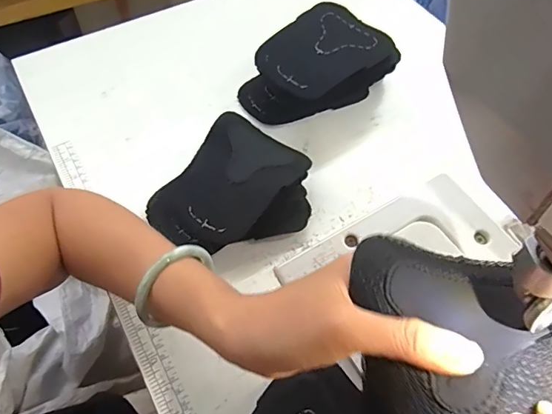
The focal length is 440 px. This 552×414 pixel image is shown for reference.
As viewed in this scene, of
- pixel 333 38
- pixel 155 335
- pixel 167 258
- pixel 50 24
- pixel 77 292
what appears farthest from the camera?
pixel 50 24

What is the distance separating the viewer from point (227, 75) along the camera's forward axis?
54.4 cm

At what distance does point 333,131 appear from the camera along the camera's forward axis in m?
0.514

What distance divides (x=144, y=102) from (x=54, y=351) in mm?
323

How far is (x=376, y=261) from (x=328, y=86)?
27.1 cm

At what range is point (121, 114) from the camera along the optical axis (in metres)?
0.523

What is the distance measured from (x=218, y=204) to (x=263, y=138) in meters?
0.086

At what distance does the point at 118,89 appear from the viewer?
512 millimetres

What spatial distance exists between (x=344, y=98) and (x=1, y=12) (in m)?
0.507

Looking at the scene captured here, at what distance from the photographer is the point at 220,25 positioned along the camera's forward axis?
542mm

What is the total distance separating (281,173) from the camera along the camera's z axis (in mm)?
422

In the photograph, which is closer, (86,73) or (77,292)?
(86,73)

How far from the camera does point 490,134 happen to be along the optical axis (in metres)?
0.143

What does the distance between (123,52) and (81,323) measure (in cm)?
33.3

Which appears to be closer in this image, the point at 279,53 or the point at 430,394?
the point at 430,394

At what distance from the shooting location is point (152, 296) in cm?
27.5

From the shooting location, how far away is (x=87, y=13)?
0.668 meters

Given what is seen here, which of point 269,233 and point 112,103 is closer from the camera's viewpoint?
point 269,233

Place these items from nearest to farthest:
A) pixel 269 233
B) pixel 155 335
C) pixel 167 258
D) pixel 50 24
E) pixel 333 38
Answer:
pixel 167 258 < pixel 155 335 < pixel 269 233 < pixel 333 38 < pixel 50 24

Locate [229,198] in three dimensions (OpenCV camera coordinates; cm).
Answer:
(-4.5, -0.8, 40.9)

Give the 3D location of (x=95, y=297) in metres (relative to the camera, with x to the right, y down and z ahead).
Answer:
(-0.235, 0.117, 0.560)

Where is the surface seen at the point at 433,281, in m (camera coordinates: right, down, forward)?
(0.075, 0.036, 0.225)

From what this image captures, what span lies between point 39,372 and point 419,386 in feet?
1.564
